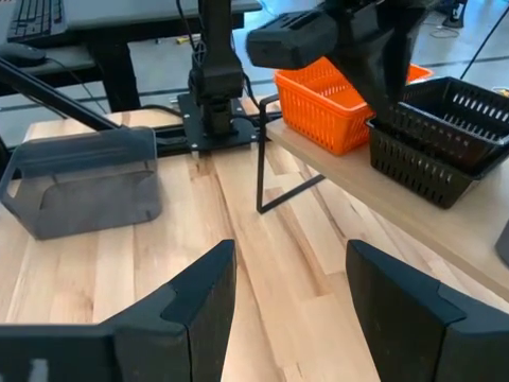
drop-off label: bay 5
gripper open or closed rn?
Open

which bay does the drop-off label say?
The drop-off label says bay 5.

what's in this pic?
A wrist-camera view of a wooden worktop with a grey bin on the left, orange and black baskets on a raised shelf to the right, and a dark robot arm or gripper part near the top.

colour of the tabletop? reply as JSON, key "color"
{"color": "light brown"}

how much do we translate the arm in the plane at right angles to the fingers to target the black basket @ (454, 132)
Jog 13.9 centimetres to the right and 0.6 centimetres up.

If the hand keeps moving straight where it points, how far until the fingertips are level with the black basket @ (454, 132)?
17.3 centimetres in the pointing direction.

